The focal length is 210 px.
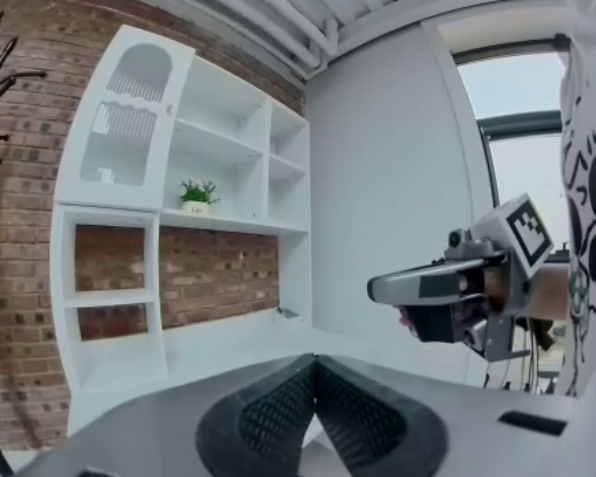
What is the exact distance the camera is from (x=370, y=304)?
112.1cm

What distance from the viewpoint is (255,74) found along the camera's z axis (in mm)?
1256

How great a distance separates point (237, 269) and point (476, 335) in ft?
3.485

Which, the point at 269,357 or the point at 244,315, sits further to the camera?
the point at 244,315

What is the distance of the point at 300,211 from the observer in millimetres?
1100

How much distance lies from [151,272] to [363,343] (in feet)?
2.792

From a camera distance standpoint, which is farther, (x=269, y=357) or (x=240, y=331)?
(x=240, y=331)

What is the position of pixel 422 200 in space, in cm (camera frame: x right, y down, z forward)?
(65.0, -20.6, 97.4)

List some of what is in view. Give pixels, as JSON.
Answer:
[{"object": "cabinet door", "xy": [126, 124]}]

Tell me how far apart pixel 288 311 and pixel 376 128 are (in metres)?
1.232

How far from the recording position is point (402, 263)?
1.025 metres

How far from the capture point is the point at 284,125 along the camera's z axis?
1116 mm

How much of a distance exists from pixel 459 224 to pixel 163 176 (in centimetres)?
122.2

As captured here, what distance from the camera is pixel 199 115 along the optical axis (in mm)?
904

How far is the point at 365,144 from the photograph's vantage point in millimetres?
1223

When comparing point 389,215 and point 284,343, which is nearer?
point 284,343

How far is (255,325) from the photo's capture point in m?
1.004

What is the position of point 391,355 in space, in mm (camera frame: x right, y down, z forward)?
(524, 665, 1001)
